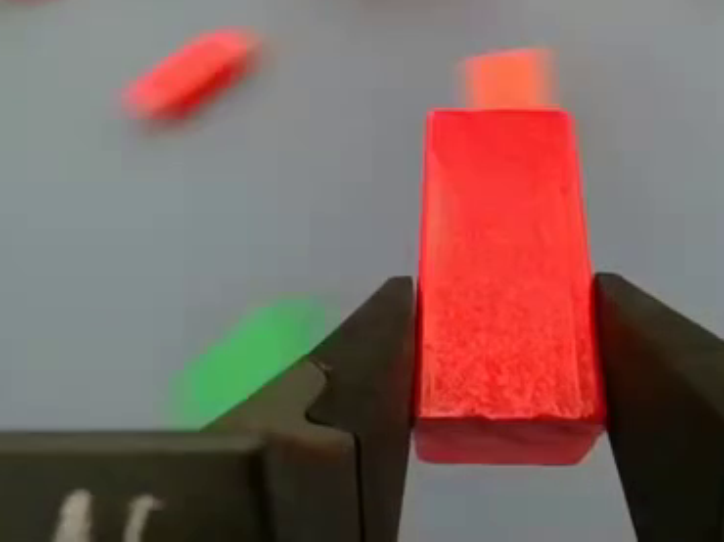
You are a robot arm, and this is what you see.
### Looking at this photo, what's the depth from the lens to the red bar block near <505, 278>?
97 millimeters

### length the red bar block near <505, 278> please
60 millimeters

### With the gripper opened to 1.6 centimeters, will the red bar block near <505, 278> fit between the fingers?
no

